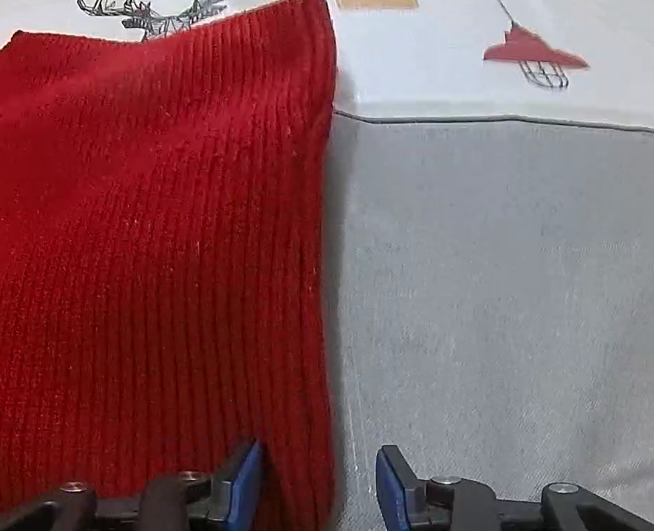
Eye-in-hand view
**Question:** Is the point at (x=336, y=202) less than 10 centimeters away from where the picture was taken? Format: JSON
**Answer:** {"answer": false}

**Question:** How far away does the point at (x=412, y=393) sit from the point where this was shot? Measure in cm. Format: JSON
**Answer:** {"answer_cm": 19.5}

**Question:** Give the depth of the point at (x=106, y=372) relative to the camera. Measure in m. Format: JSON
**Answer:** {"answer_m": 0.168}

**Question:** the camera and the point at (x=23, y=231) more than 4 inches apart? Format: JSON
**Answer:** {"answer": true}

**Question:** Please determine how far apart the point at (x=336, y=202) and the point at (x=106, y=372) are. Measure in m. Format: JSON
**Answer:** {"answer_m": 0.129}

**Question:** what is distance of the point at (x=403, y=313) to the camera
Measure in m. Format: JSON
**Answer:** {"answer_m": 0.214}

